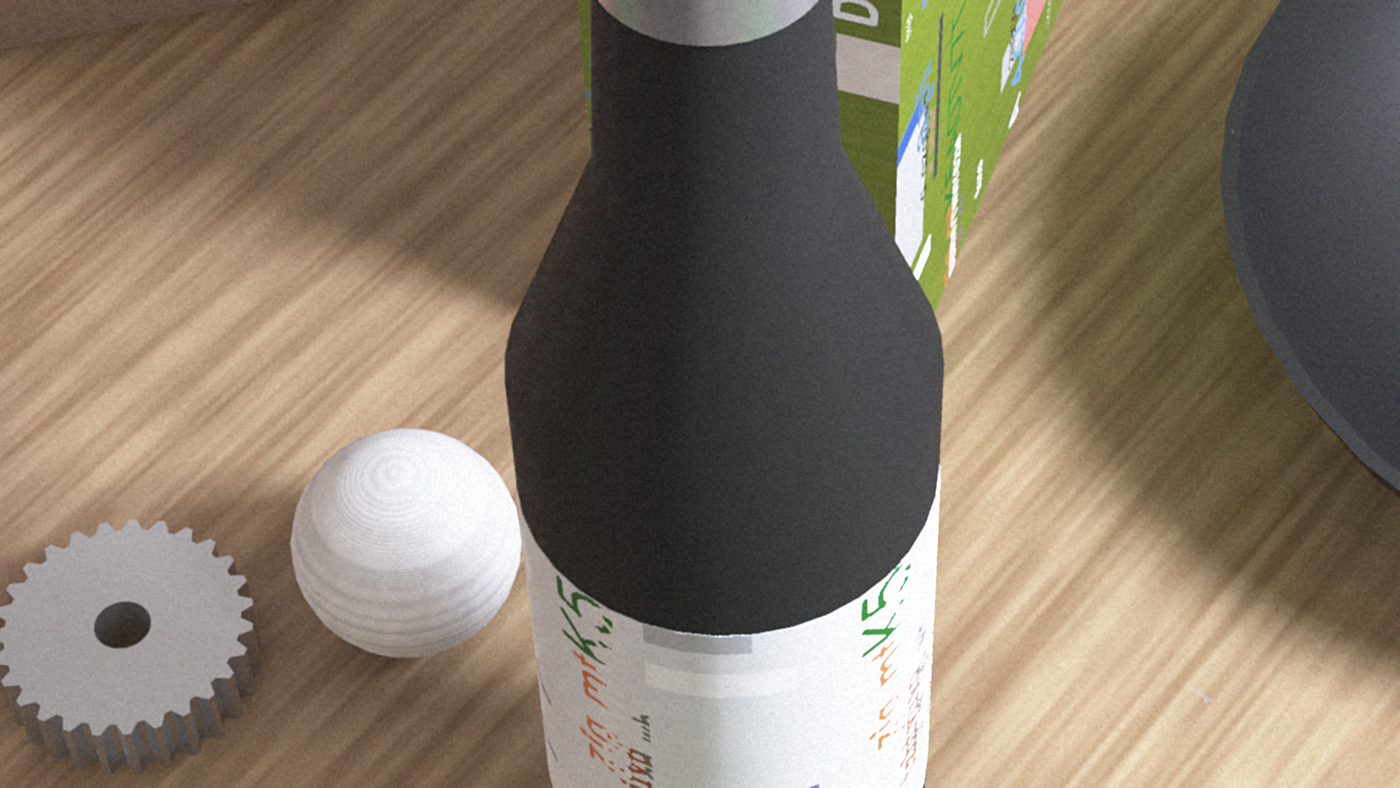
How far is the ball at column 405, row 542 from me, looking through this camera? Report lengths in cm. Answer: 57.2
I'd like the distance from the camera to the point at column 963, row 615. Report lengths in cm. Answer: 60.3
Which of the point at column 82, row 342 or the point at column 656, row 766 is the shorter distance from the camera? Answer: point at column 656, row 766
The gear at column 144, row 680 is less than 20 centimetres from camera, true? True or false? Answer: False
Is it the case that the point at column 676, row 471 is closer to the camera than the point at column 518, row 556? True or false? Answer: True
Tell me how far into the scene the point at column 897, row 32 sits, measured from the camera. Report lengths in cm. Answer: 55.0
depth of the point at column 929, row 4
Report lengths in cm. Answer: 56.6
In three-dimensional space, how far apart are the gear at column 144, row 680 and the point at column 897, row 32? Report lengths in cm. Answer: 17.0
